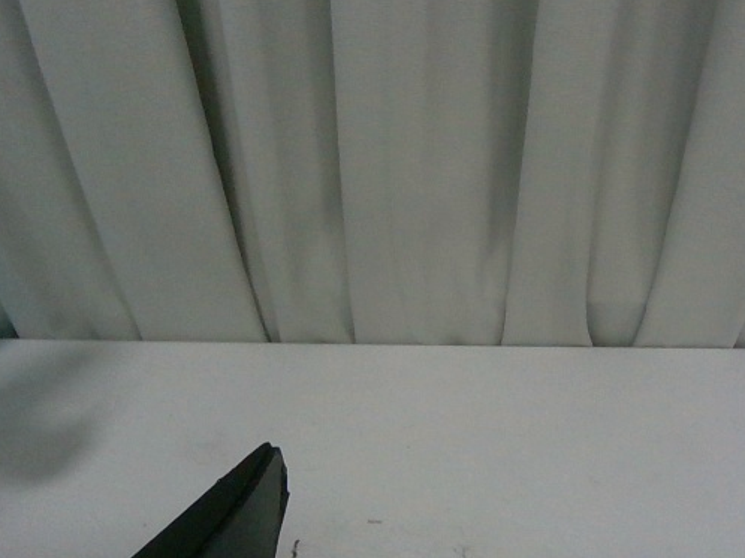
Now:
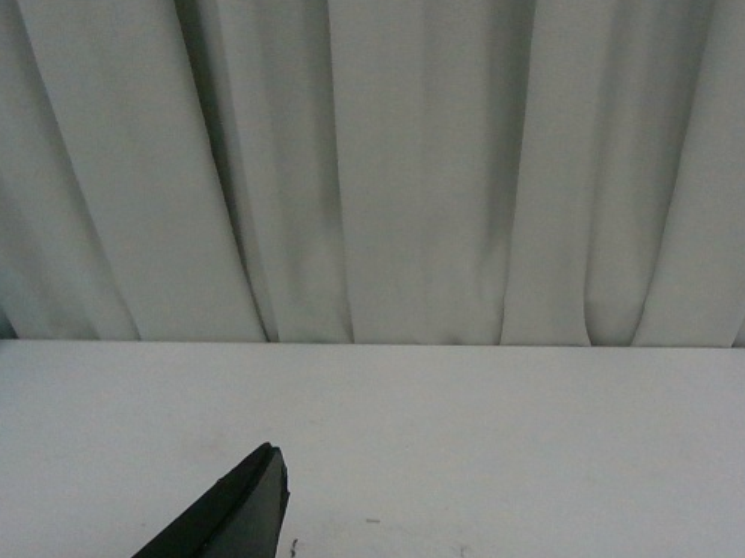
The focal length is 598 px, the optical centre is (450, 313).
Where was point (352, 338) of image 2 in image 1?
[353, 338]
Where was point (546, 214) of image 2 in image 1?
[548, 215]
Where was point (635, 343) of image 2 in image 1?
[636, 343]
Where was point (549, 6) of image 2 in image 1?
[552, 7]
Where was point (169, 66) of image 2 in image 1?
[171, 66]
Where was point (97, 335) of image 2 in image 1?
[98, 335]
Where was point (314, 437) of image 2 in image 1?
[316, 437]
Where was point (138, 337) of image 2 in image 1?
[139, 337]
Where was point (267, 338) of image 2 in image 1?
[268, 338]
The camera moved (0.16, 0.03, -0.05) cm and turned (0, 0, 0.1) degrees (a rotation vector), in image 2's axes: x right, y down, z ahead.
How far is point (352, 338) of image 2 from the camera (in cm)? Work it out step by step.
Match in image 1: (353, 338)
Lens distortion: small
With the camera's turn undone = (353, 338) rotated by (0, 0, -0.1) degrees = (353, 338)
Disparity in x = 353 - 352 = 1 px, too small to triangulate
Depth by eye ≈ 59.4 cm
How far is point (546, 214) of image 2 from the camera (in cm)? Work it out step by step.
Match in image 1: (548, 215)
Lens distortion: small
With the camera's turn undone = (548, 215) rotated by (0, 0, -0.1) degrees = (548, 215)
Disparity in x = 548 - 546 = 2 px, too small to triangulate
Depth by eye ≈ 48.4 cm
